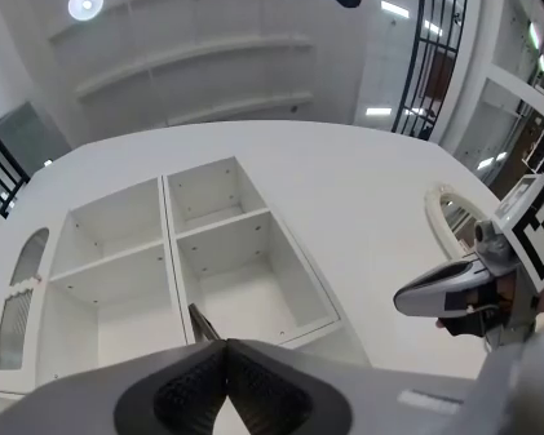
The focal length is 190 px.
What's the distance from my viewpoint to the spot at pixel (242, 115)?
4.031 m
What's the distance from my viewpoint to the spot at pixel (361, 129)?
1.560 m
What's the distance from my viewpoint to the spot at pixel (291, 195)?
0.934 m
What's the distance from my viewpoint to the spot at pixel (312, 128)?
1.505 m
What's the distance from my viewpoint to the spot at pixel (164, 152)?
1.258 m
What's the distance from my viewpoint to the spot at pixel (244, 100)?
3.949 m
